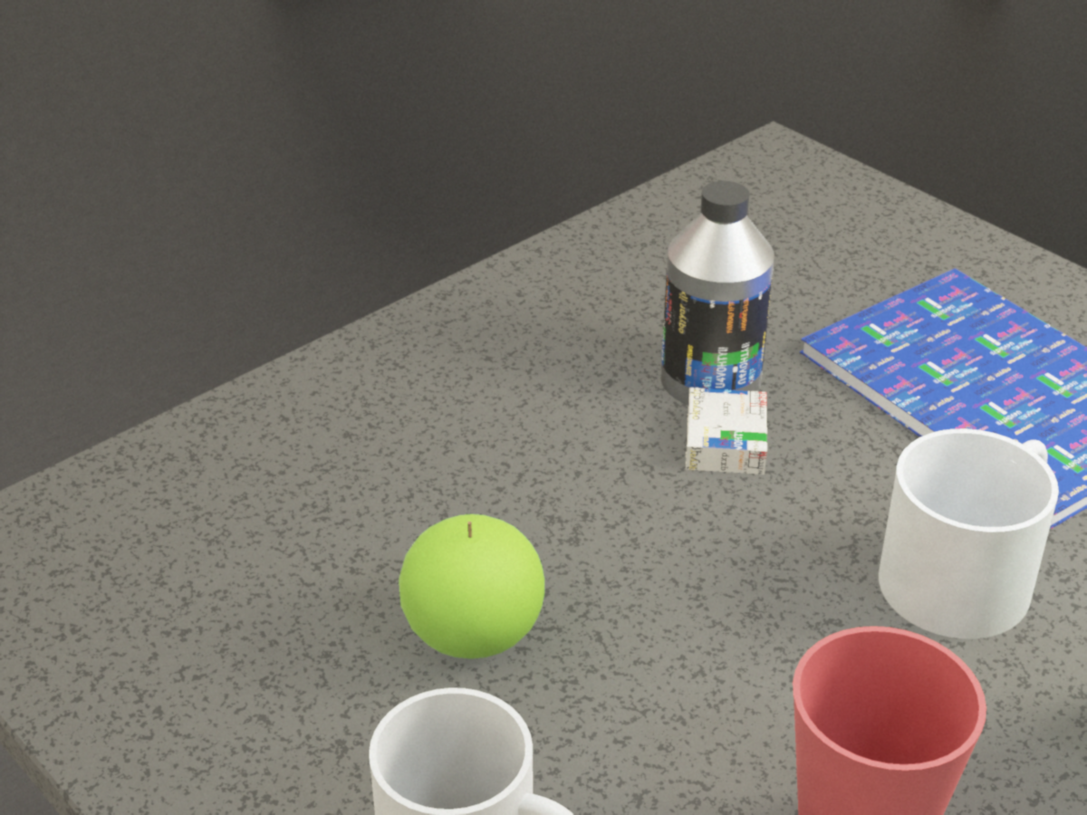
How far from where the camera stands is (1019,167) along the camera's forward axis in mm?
3019

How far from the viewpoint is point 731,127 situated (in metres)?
3.14

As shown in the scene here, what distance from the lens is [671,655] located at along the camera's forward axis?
0.92 meters

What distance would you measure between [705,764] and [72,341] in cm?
193.2

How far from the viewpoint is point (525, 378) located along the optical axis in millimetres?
1124

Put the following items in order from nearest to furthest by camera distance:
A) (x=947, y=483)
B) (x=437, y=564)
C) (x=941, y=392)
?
1. (x=437, y=564)
2. (x=947, y=483)
3. (x=941, y=392)

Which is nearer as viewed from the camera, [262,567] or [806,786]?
[806,786]

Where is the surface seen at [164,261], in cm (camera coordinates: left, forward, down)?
(63.8, 276.5, -24.6)

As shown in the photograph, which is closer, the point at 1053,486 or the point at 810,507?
the point at 1053,486

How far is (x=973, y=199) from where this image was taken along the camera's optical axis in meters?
2.93

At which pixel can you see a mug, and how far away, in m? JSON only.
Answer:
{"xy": [960, 559], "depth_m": 0.896}

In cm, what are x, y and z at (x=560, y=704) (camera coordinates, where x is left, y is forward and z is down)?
(-0.9, 89.2, 16.1)

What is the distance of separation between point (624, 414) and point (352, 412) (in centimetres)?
18.1

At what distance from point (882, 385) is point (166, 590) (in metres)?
0.48

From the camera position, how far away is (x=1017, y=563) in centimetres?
90.0

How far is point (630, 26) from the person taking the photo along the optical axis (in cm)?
348.8

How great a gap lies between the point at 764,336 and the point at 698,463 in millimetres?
105

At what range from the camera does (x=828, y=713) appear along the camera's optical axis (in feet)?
2.64
